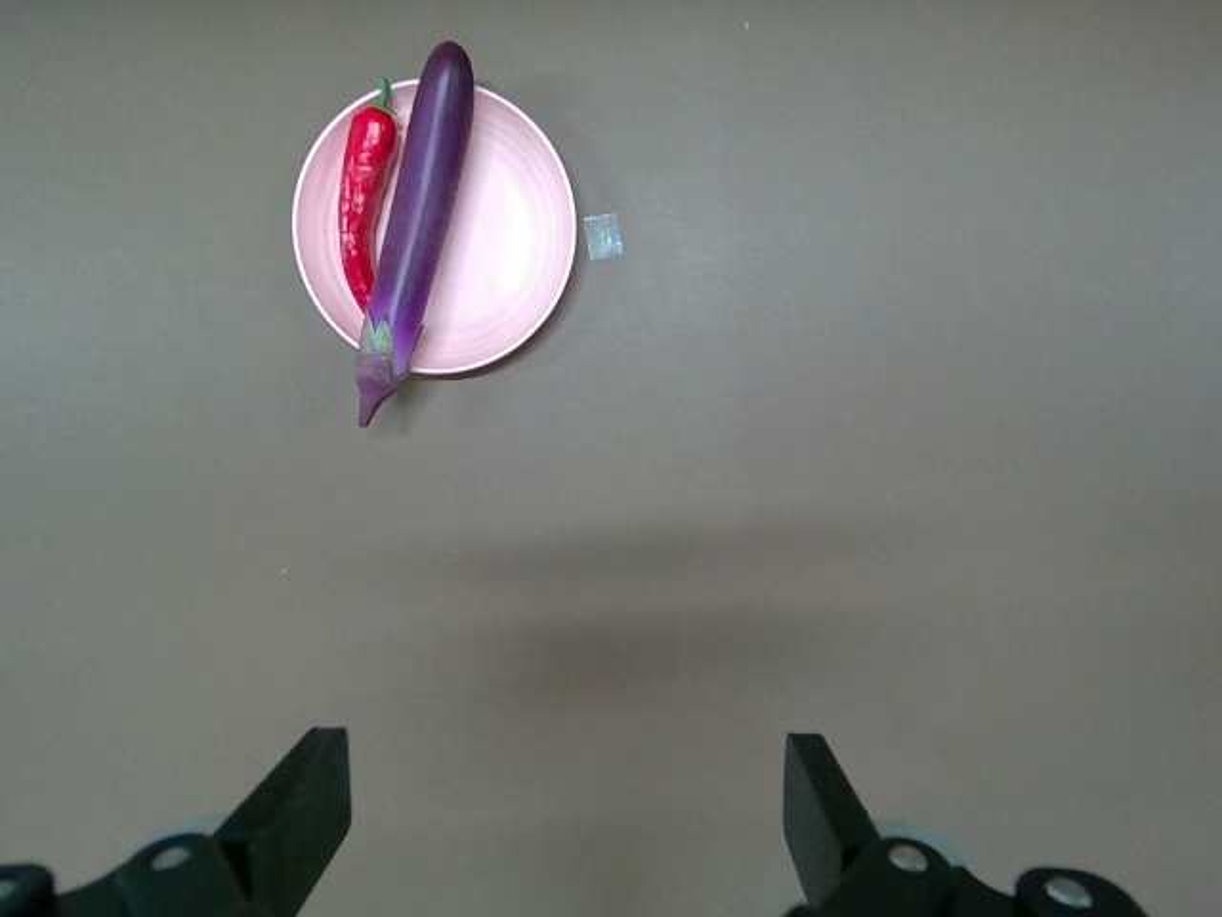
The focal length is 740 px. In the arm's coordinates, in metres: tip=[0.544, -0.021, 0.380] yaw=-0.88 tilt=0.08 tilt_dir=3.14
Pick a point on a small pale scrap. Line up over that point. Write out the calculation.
Small pale scrap: at (606, 234)
Where the gripper would land: (628, 475)
Gap right in the picture ≈ -0.014 m
Gap up in the picture ≈ 0.171 m
Picture right, in the arm's axes = (cos(yaw), sin(yaw)) = (cos(-0.88), sin(-0.88)) = (0.637, -0.771)
Picture up, in the arm's axes = (-sin(yaw), cos(yaw)) = (0.771, 0.637)
Move = gap right · picture right + gap up · picture up = -0.014 · (0.637, -0.771) + 0.171 · (0.771, 0.637) = (0.123, 0.120) m
Goal = tip + move = (0.544, -0.021) + (0.123, 0.120) = (0.667, 0.099) m
Distance to move = √(0.123² + 0.120²) = 0.172 m
Lined up before the move (within 0.02 m)? 0.172 ≥ 0.02, so no
